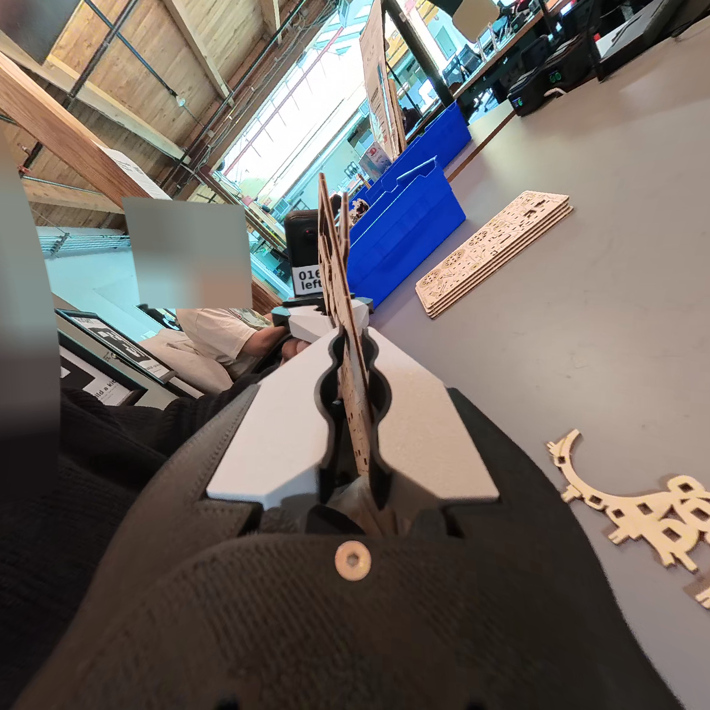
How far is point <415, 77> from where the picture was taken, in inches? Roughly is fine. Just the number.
178
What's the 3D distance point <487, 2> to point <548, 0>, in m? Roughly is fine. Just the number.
0.45
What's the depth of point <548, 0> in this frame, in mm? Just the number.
1617
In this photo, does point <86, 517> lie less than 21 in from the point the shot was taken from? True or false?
true
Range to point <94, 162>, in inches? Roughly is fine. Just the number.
60
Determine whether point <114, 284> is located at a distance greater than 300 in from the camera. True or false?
false
